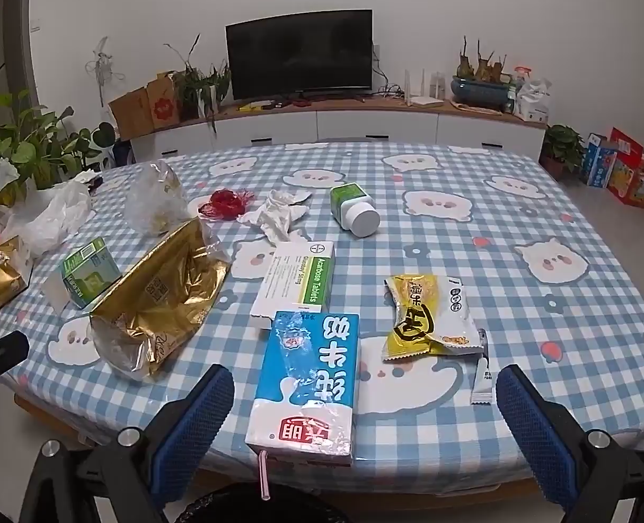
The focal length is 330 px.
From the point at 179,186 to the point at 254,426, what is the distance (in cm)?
33.7

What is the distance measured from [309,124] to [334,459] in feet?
4.999

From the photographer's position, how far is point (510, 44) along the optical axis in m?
1.208

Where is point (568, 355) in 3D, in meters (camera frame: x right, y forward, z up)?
(0.222, 0.226, -0.085)

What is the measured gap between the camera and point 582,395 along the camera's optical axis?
0.634 feet

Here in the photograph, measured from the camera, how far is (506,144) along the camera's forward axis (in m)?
1.363

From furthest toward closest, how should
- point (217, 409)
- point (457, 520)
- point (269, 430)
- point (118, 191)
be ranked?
point (118, 191) > point (457, 520) > point (269, 430) > point (217, 409)

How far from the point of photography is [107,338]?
230 mm

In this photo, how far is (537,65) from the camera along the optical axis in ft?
4.064

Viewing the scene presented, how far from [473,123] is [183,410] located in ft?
5.318

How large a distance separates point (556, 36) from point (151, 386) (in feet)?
6.857

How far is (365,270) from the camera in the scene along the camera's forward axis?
0.343 meters

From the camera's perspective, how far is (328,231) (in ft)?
1.324

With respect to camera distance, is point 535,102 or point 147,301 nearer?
point 147,301

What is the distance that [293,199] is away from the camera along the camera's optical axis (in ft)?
1.500

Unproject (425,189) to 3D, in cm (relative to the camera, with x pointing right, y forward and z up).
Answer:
(15.5, 47.3, 11.2)

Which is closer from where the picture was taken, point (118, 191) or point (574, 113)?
point (118, 191)

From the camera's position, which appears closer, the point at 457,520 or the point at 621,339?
the point at 621,339

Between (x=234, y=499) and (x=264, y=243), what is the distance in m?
0.342

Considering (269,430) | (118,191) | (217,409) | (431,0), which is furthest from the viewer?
(431,0)

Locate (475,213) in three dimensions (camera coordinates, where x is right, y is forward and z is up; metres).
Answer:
(0.210, 0.415, 0.069)

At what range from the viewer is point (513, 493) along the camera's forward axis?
0.349m

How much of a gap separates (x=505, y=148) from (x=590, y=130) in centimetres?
75.6
